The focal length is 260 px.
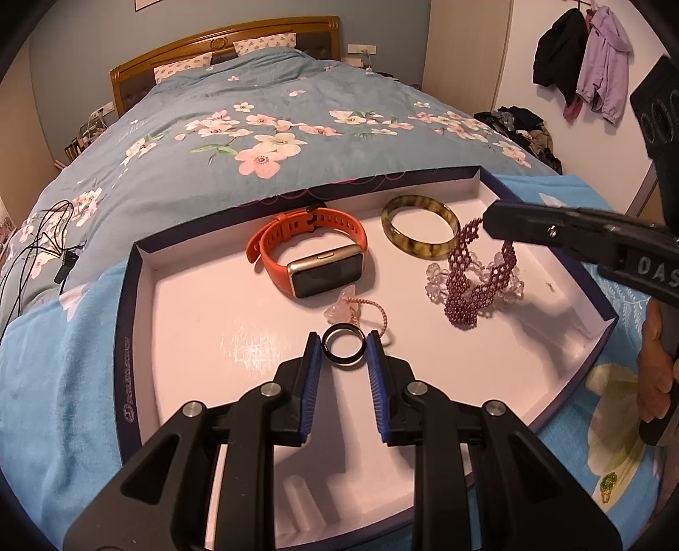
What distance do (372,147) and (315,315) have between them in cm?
38.9

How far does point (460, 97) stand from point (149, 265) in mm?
2317

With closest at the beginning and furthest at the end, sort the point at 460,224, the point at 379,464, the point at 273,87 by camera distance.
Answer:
the point at 379,464 → the point at 460,224 → the point at 273,87

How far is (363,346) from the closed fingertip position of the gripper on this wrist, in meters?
0.011

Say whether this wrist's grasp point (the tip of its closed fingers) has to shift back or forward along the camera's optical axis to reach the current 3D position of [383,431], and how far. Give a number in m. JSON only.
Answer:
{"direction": "back", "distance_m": 0.062}

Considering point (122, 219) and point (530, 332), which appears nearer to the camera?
point (530, 332)

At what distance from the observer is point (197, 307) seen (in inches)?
5.63

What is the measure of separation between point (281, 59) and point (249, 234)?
65.66 inches

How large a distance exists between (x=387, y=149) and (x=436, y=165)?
3.67 inches

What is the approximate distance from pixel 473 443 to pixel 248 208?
172mm

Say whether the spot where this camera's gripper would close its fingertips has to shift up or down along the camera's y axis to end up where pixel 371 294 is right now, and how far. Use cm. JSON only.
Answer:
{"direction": "up", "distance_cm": 2.2}

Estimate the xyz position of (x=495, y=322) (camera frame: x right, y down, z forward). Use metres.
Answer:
(0.096, 0.031, 0.142)

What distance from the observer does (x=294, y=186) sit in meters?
0.341

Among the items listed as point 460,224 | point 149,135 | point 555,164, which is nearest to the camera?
point 460,224

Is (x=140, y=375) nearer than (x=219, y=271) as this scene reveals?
Yes

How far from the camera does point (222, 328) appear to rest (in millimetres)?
136

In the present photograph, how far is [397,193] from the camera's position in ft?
0.646

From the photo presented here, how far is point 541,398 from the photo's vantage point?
0.355 ft

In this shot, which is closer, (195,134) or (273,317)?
(273,317)

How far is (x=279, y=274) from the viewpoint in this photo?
139mm

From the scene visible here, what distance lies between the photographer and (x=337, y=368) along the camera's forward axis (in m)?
0.125

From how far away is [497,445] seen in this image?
0.162 feet

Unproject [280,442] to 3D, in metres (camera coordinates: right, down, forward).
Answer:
(-0.019, 0.051, 0.066)

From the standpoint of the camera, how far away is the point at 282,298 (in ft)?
0.492

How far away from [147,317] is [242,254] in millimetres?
80

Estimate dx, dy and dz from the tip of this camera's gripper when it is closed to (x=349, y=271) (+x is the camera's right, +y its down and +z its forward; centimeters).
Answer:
(0.4, -3.5, 1.8)

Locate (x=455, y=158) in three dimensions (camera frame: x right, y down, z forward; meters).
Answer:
(0.225, -0.230, 0.454)
